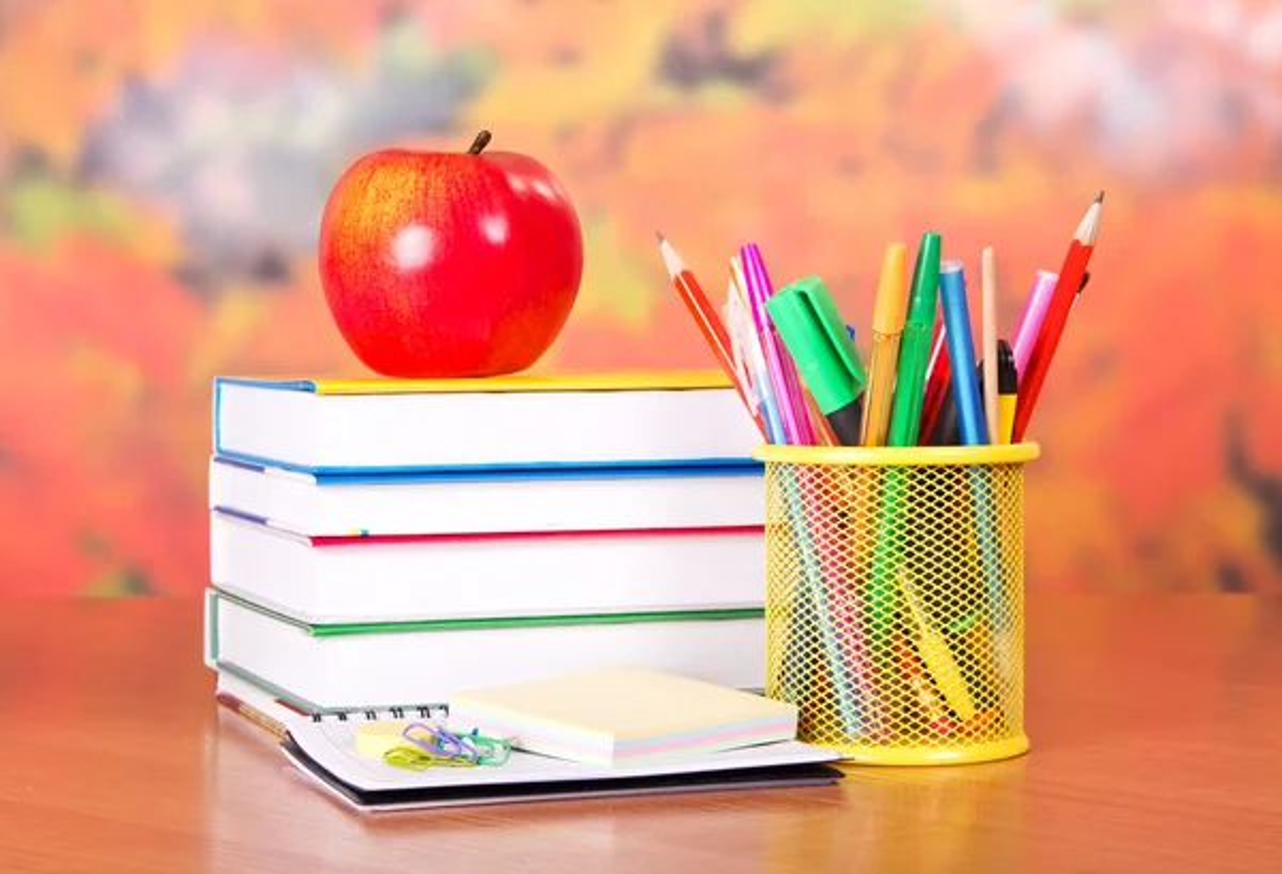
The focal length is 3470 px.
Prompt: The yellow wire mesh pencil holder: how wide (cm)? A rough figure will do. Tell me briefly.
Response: I'd say 8 cm.

